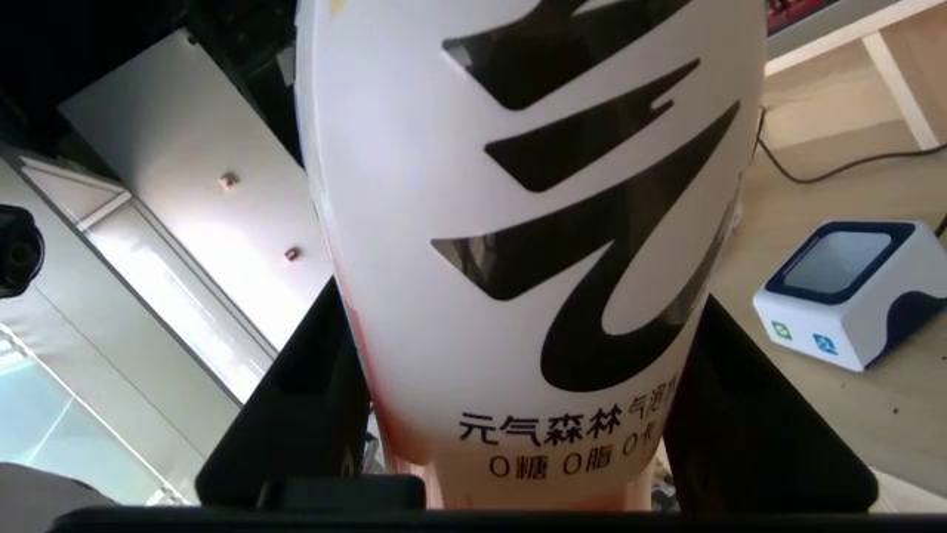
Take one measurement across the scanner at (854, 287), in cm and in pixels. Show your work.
Physical size: about 11.0 cm
Opposite edges: (811, 236), (900, 343)
Size in the image = sqrt((900 - 811)^2 + (343 - 236)^2) = 139 px
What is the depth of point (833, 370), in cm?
36.8
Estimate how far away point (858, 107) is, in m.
0.645
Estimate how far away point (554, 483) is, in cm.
7.9
